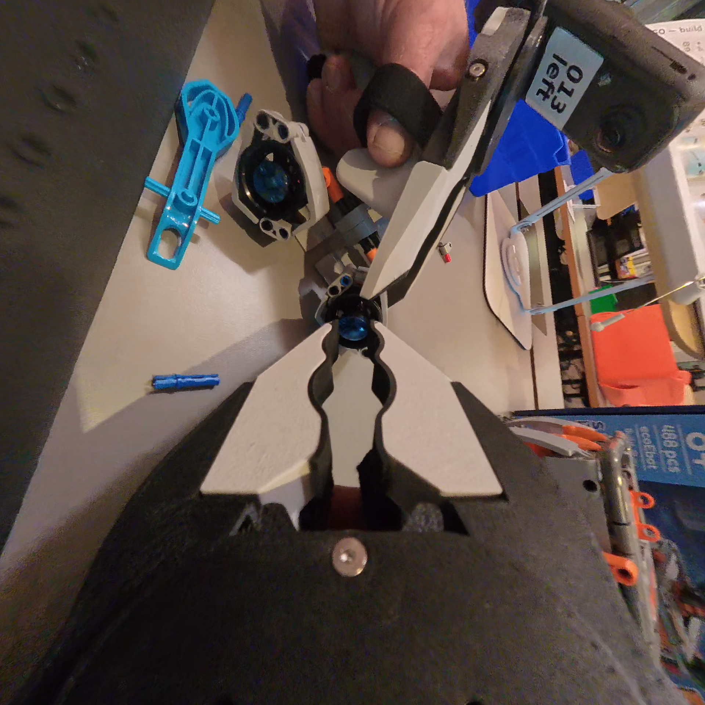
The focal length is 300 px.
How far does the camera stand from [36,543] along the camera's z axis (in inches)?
3.51

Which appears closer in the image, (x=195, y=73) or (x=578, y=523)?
(x=578, y=523)

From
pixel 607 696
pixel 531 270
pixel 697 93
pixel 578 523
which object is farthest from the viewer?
pixel 531 270

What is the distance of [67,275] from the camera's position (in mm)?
92

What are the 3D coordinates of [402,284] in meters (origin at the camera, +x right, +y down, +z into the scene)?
(0.030, -0.041, 0.179)

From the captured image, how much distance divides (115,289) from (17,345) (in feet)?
0.127

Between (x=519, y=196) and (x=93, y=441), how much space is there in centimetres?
70.3

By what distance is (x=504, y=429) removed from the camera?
3.09 inches

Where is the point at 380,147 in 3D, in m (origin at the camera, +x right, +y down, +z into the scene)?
(0.013, -0.096, 0.139)

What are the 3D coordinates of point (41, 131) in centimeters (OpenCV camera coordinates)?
(-9.4, -6.7, 9.0)

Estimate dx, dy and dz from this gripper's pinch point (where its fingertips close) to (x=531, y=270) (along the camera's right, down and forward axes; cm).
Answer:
(32.9, -13.6, 39.3)

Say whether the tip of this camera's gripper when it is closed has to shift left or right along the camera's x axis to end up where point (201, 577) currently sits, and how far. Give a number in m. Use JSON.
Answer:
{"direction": "left", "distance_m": 0.024}

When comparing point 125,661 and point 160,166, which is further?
point 160,166

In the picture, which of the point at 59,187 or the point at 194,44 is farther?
the point at 194,44

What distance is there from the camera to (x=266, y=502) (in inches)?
2.47

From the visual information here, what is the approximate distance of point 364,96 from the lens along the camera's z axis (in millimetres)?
135

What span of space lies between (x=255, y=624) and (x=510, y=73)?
20.9cm

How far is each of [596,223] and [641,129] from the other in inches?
161.73

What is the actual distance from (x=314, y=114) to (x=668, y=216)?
35.9 centimetres

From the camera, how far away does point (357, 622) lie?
42 millimetres

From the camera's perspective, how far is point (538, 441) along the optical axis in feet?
0.532

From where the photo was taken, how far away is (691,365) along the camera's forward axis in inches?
159.57

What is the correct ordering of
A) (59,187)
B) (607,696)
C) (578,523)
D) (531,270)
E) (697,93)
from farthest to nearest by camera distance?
(531,270) > (697,93) > (59,187) > (578,523) > (607,696)

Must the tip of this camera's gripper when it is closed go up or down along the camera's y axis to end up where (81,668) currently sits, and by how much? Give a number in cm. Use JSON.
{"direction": "down", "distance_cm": 5.6}

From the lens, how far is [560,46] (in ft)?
0.489

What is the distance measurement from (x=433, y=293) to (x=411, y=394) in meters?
0.213

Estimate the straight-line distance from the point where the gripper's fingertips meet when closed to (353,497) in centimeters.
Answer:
10.1
